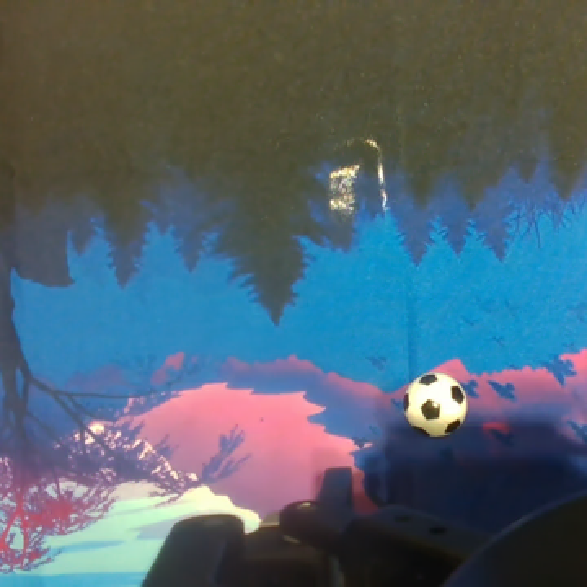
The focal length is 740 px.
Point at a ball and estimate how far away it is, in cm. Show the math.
Location: (434, 393)
Endpoints: (403, 405), (467, 405)
Size in pixels = 467 − 403 = 64 px
True size ≈ 3.4 cm
Depth = focal length × true size ÷ size in pixels = 740 × 3.4 ÷ 64 = 39.3 cm
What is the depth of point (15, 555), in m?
0.429
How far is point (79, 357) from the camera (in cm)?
42.7
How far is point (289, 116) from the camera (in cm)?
42.3
